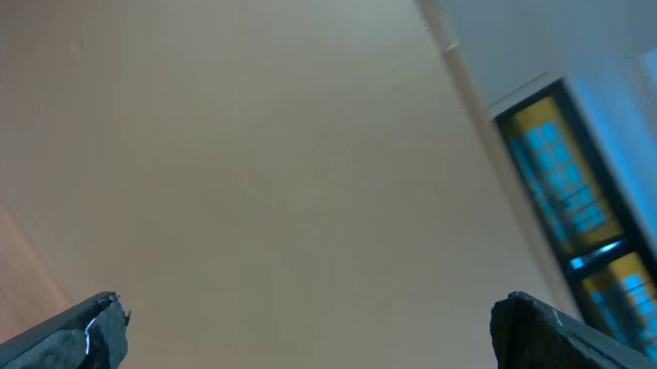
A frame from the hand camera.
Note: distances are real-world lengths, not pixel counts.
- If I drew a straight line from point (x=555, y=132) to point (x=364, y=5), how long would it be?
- 43.4 in.
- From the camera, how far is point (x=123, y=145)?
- 24.6 in.
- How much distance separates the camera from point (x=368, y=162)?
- 26.5 in.
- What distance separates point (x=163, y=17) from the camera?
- 23.9 in.
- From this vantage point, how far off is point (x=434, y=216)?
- 27.5 in.
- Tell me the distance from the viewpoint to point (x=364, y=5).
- 25.2 in.
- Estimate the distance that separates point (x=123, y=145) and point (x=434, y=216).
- 21.2 in.
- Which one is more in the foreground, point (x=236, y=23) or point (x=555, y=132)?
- Point (x=236, y=23).
